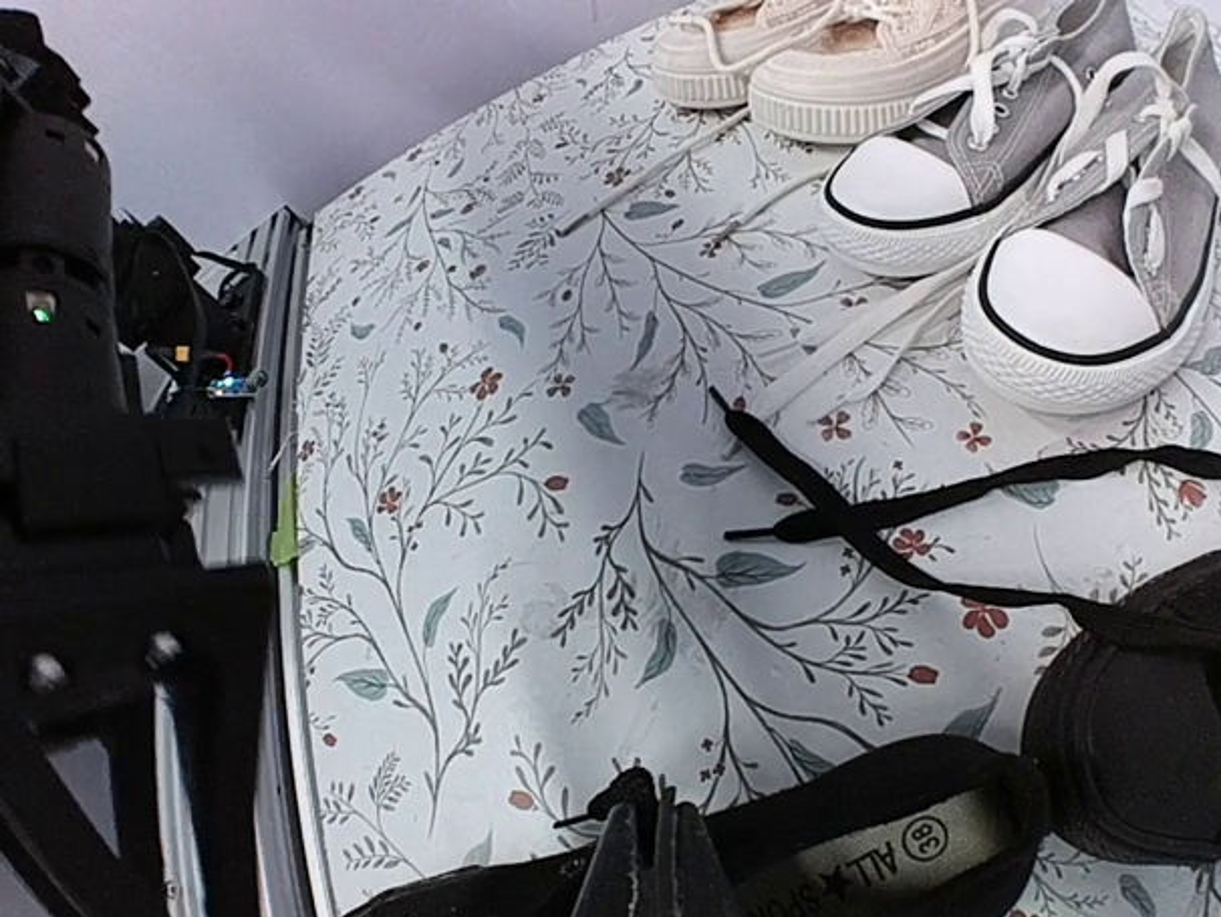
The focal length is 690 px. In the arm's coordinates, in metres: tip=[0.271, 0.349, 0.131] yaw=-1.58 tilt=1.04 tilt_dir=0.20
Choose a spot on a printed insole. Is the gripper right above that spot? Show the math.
Printed insole: at (808, 905)
Going straight down, the gripper lands at: (753, 840)
Offset right in the image ≈ 0.010 m
Offset up in the image ≈ -0.018 m
Image right, in the arm's axes = (cos(yaw), sin(yaw)) = (cos(-1.58), sin(-1.58)) = (-0.009, -1.000)
Image up, in the arm's axes = (-sin(yaw), cos(yaw)) = (1.000, -0.009)
Move = offset right * image right + offset up * image up = 0.010 * (-0.009, -1.000) + (-0.018) * (1.000, -0.009) = (-0.018, -0.010) m
Target = tip + move = (0.271, 0.349) + (-0.018, -0.010) = (0.253, 0.339) m
Distance to move = sqrt((-0.018)^2 + (-0.010)^2) = 0.021 m
Lined up (within 0.02 m)? 0.021 >= 0.02, so no
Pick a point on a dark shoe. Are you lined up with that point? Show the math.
Dark shoe: at (1161, 744)
Going straight down, the gripper lands at: (753, 840)
Offset right in the image ≈ 0.106 m
Offset up in the image ≈ 0.006 m
Image right, in the arm's axes = (cos(yaw), sin(yaw)) = (cos(-1.58), sin(-1.58)) = (-0.009, -1.000)
Image up, in the arm's axes = (-sin(yaw), cos(yaw)) = (1.000, -0.009)
Move = offset right * image right + offset up * image up = 0.106 * (-0.009, -1.000) + 0.006 * (1.000, -0.009) = (0.005, -0.106) m
Target = tip + move = (0.271, 0.349) + (0.005, -0.106) = (0.276, 0.243) m
Distance to move = sqrt(0.005^2 + (-0.106)^2) = 0.106 m
Lined up (within 0.02 m)? 0.106 >= 0.02, so no
